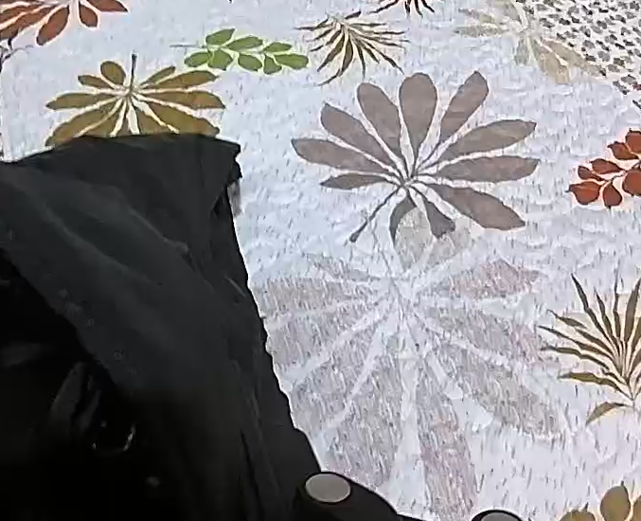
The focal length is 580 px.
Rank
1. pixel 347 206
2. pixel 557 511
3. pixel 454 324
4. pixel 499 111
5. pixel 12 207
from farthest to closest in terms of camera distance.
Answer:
pixel 499 111 → pixel 347 206 → pixel 454 324 → pixel 557 511 → pixel 12 207

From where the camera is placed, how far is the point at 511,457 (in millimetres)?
265

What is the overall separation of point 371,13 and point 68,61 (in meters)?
0.277

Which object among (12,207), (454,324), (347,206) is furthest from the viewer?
(347,206)

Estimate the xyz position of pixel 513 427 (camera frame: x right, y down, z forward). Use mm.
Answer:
(101, 82, 274)

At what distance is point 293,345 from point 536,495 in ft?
0.491

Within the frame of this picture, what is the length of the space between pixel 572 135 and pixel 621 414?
0.219 m

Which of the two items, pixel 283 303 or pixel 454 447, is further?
pixel 283 303

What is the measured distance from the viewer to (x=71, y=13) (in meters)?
0.481

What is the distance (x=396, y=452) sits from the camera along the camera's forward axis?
0.878 ft

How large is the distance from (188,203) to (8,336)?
23.3 centimetres

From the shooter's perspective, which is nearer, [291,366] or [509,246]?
[291,366]

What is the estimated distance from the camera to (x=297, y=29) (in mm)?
478

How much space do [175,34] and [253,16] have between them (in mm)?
73

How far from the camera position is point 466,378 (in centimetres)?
29.2

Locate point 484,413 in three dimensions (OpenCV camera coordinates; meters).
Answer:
(0.086, 0.076, 0.280)

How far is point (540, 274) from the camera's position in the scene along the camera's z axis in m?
0.335

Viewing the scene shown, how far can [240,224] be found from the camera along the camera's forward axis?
351 mm

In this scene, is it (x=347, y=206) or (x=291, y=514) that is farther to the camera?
(x=347, y=206)

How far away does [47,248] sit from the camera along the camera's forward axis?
0.082 metres

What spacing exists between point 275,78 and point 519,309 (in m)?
0.254

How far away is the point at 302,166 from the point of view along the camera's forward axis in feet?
1.264

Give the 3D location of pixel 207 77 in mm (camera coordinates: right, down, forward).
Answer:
(-85, -144, 435)
